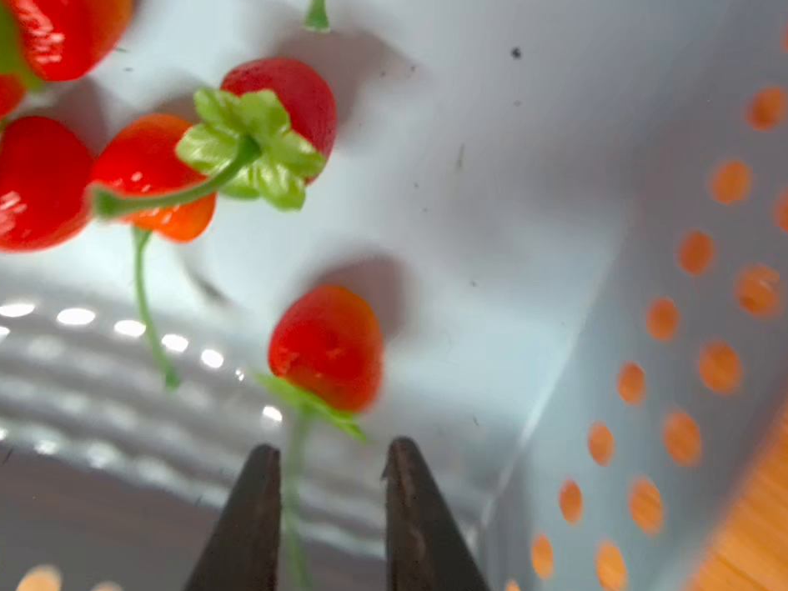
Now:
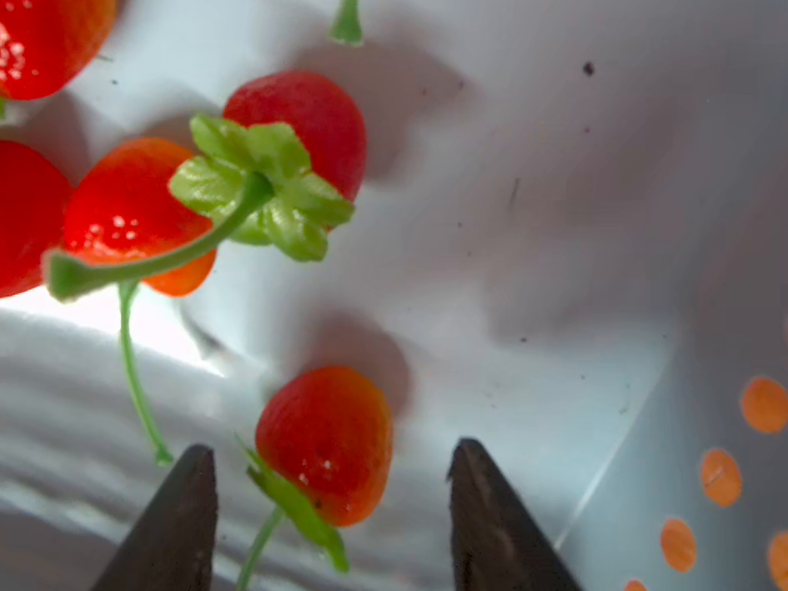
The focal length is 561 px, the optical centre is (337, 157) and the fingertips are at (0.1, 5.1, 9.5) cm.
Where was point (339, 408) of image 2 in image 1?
[342, 313]
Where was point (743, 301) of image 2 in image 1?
[648, 239]
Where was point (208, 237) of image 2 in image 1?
[210, 183]
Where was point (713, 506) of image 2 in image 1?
[625, 406]
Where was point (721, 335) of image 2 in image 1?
[633, 269]
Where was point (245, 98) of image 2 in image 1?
[237, 77]
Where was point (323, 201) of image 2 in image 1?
[302, 155]
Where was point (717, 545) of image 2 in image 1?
[628, 436]
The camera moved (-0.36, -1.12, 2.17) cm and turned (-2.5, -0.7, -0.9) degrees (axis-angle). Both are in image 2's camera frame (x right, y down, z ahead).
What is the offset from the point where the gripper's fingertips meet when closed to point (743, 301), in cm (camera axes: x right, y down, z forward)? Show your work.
Same point in image 1: (648, 239)
Lens distortion: small
Without the rotation = (648, 239) rotated by (2.5, 0.7, 0.9) degrees = (654, 220)
Parallax in x = 654 - 743 = -89 px
Pixels from centre = 654 - 337 = 317 px
Depth = (focal length · move right - pixels from centre · move ahead) / parallax = (561 · (-0.36) - 317 · 2.17) / (-89) = (-201.96 - 687.89) / (-89) = -889.85 / (-89) = 10.0 cm
Right of the camera ≈ 7.2 cm
Down from the camera ≈ 2.4 cm
From the fingertips = (right, down, depth) - fingertips = (7.2, 2.4, 10.0) - (0.1, 5.1, 9.5) = (7.1, -2.7, 0.5) cm
Between the fingers? no
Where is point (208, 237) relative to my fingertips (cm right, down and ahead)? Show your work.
Same point in image 1: (210, 183)
Lens distortion: small
Without the rotation = (210, 183) rotated by (2.5, 0.7, 0.9) degrees = (217, 157)
Parallax in y = 157 - 237 = -80 px
Pixels from centre = 157 - 157 = 0 px
Depth = (focal length · move down - pixels from centre · move ahead) / parallax = (561 · (-1.12) - 0 · 2.17) / (-80) = (-628.32 - 0) / (-80) = -628.32 / (-80) = 7.9 cm
Right of the camera = (x - centre x) · depth / focal length = (208 - 337) · 7.9 / 561 = -1.8 cm
Down from the camera = (y - centre y) · depth / focal length = (237 - 157) · 7.9 / 561 = 1.1 cm
From the fingertips = (right, down, depth) - fingertips = (-1.8, 1.1, 7.9) - (0.1, 5.1, 9.5) = (-1.9, -4.0, -1.6) cm
Between the fingers? no
